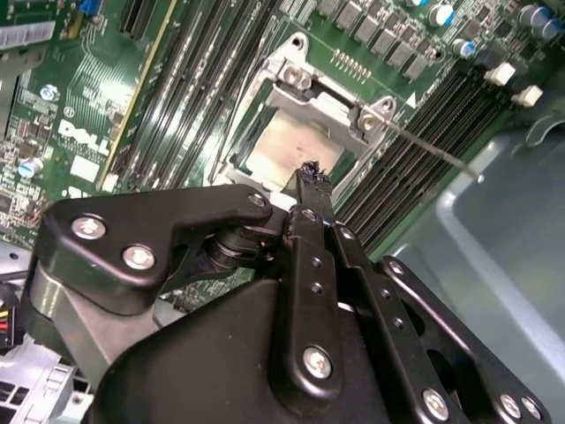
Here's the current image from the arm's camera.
Distance from camera: which is greater, the spot at x=476, y=231 or the spot at x=252, y=306? Answer: the spot at x=476, y=231
Figure out whether the spot at x=273, y=260 or the spot at x=381, y=399 is nearer the camera. Answer: the spot at x=381, y=399
What is the distance between the camera and the spot at x=152, y=324? Answer: roughly 70 millimeters
How much distance separates the camera from the spot at x=219, y=231? Answer: roughly 107 millimeters
What's the camera's distance to the spot at x=500, y=18? Answer: roughly 162 millimeters
How much is the distance from the spot at x=500, y=18 to the spot at x=273, y=260? Answer: roughly 157 millimeters
